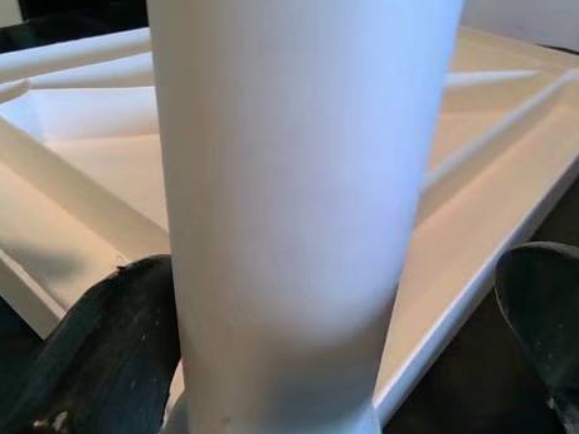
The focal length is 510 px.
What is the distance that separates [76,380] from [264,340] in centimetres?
2.4

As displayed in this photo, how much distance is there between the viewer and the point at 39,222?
0.710 ft

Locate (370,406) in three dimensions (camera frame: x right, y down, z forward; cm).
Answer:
(1.5, 3.5, 9.3)

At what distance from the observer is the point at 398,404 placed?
0.15 meters

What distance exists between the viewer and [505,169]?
0.923 ft

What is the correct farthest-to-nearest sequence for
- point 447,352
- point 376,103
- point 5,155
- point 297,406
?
point 5,155 → point 447,352 → point 297,406 → point 376,103

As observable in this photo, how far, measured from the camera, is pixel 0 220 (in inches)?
8.47

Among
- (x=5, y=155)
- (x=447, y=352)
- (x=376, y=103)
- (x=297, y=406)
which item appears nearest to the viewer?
(x=376, y=103)

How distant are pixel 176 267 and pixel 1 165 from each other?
21.8cm

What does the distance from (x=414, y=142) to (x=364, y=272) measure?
1.9 centimetres

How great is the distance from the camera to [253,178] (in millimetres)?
61

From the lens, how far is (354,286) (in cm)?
7.0

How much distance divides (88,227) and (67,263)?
0.95 inches

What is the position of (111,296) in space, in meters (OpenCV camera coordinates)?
(-0.025, 0.011, 0.074)

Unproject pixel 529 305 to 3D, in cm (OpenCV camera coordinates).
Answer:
(4.0, 1.5, 8.4)

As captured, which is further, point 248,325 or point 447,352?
point 447,352

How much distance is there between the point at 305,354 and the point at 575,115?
364 millimetres

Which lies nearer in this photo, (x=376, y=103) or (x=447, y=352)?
(x=376, y=103)

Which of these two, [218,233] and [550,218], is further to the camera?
[550,218]

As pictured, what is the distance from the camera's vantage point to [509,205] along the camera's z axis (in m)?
0.25

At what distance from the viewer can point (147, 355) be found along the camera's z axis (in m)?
0.07

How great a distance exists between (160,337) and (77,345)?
0.01 meters

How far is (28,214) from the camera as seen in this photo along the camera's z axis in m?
0.22
